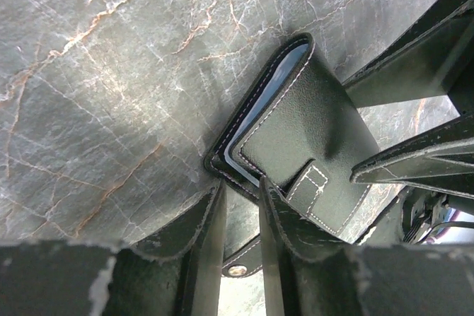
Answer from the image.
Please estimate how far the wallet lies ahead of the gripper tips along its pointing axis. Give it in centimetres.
Around 1.9 centimetres to go.
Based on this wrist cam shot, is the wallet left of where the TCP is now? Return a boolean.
False
